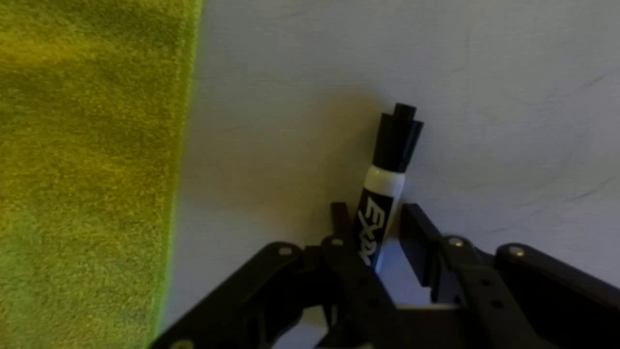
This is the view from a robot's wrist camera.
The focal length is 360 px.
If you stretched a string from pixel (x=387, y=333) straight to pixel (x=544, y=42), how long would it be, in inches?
Around 5.7 in
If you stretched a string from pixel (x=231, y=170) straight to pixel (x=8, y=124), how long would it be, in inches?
Around 4.0 in
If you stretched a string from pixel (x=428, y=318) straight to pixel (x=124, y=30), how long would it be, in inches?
Around 6.3 in
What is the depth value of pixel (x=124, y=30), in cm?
Around 15.3 cm
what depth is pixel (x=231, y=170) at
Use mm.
Around 170 mm
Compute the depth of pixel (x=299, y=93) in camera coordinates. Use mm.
Around 161 mm
